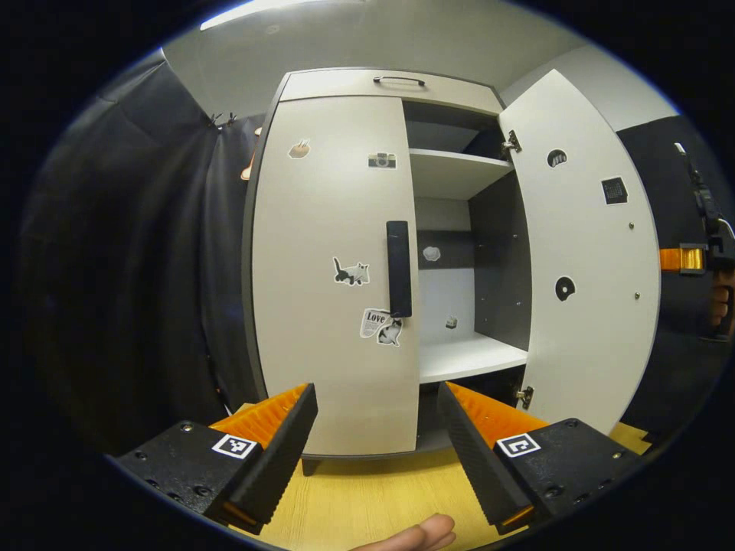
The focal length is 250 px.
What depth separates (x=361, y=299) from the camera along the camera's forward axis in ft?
1.10

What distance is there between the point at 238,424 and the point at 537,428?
139mm

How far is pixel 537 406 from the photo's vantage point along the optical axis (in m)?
0.30

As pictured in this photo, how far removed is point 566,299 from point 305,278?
0.39m

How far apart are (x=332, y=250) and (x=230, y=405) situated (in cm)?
84.5

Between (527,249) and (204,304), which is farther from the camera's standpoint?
(204,304)

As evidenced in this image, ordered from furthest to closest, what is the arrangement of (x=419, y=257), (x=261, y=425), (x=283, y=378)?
(x=419, y=257) > (x=283, y=378) > (x=261, y=425)

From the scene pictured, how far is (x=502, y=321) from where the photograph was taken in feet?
1.61

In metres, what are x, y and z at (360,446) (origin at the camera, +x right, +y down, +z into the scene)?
(-0.015, 0.343, 0.333)

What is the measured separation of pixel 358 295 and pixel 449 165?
0.33 m

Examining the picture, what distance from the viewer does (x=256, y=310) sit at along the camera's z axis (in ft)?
1.07

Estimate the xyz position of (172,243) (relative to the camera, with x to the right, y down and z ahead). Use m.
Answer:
(-0.577, -0.109, 0.549)

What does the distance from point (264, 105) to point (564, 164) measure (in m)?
1.09

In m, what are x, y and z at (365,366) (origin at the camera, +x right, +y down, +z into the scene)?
(-0.004, 0.150, 0.336)

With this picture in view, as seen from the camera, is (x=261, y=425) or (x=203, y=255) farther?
(x=203, y=255)

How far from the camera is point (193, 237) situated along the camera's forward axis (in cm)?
65.7

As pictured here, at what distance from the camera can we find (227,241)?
708 millimetres

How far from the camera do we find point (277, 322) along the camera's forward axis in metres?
0.33

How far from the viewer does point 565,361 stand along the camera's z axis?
265 millimetres

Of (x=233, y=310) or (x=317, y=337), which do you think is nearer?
(x=317, y=337)

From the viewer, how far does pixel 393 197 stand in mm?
340

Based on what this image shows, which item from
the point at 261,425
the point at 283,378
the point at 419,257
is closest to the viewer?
the point at 261,425

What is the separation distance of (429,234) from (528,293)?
32.1 cm
